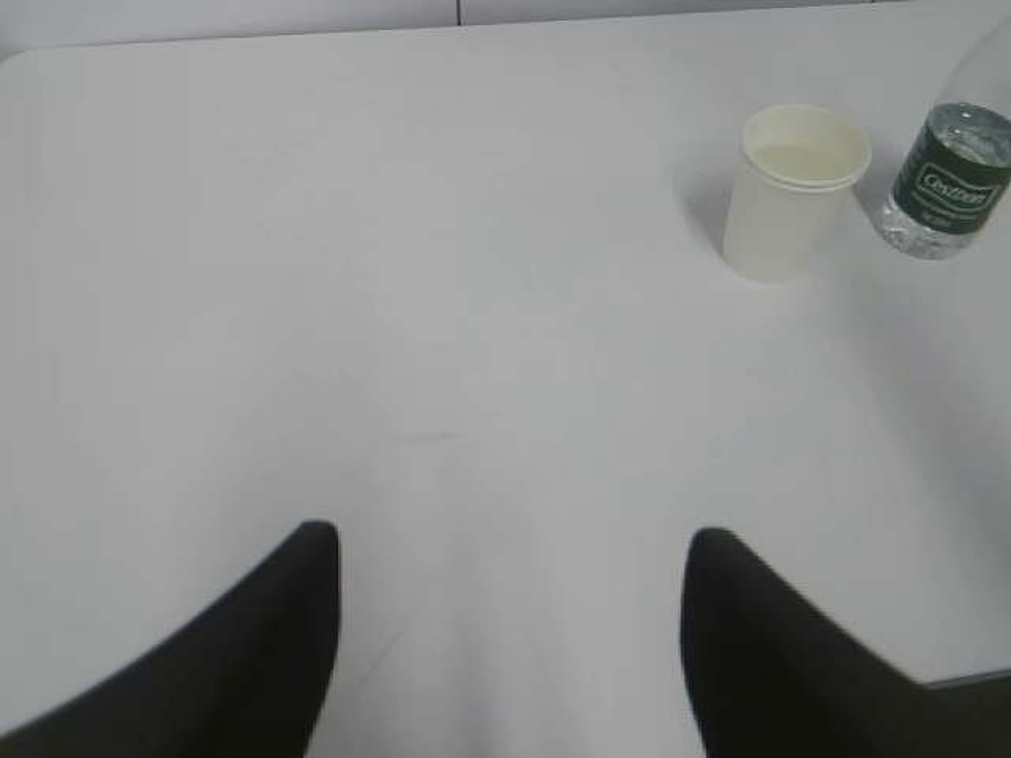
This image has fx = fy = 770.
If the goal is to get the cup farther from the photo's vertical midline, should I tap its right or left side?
left

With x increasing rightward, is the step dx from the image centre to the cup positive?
yes

